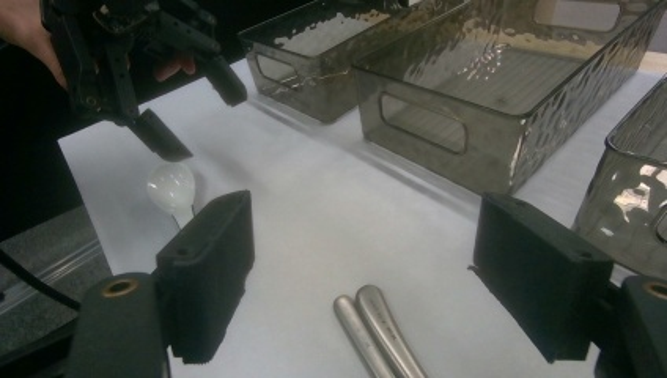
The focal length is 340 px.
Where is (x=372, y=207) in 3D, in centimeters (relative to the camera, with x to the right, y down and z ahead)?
(3.1, 1.4, 27.5)

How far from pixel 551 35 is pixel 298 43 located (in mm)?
313

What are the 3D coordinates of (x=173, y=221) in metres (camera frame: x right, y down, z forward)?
(-0.141, 0.028, 0.301)

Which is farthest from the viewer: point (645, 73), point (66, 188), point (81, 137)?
point (66, 188)

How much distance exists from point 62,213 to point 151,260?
125.5 centimetres

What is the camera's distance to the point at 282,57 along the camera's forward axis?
359 mm

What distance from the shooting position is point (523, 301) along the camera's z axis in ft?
0.26

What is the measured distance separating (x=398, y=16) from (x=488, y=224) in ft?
1.13

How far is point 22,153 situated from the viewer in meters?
1.04

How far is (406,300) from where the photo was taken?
21.2 cm

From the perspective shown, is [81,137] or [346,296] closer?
[346,296]

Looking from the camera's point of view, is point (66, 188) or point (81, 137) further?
point (66, 188)

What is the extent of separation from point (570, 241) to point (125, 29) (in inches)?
10.27

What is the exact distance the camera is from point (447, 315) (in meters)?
0.20

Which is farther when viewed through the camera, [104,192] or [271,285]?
[104,192]

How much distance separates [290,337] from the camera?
20.7cm

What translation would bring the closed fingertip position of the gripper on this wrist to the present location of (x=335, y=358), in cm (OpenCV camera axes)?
(-0.7, 8.9, 8.1)

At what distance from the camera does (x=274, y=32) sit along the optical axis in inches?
17.32

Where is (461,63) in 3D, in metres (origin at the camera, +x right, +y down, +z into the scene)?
(0.152, -0.148, 0.401)

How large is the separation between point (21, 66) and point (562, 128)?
1.27m

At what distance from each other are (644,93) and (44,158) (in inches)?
56.52

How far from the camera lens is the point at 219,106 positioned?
1.461 ft

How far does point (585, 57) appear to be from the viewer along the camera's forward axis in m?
0.38

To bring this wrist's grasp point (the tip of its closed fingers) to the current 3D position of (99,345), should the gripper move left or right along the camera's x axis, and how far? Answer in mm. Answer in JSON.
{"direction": "left", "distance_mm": 43}

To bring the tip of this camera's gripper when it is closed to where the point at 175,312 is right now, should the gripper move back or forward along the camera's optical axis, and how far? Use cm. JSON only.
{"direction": "back", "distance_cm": 4.5}

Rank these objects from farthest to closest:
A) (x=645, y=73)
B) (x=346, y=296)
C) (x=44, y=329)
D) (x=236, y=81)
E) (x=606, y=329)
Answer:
(x=44, y=329), (x=645, y=73), (x=236, y=81), (x=346, y=296), (x=606, y=329)

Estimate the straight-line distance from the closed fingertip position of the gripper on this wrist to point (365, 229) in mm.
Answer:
149
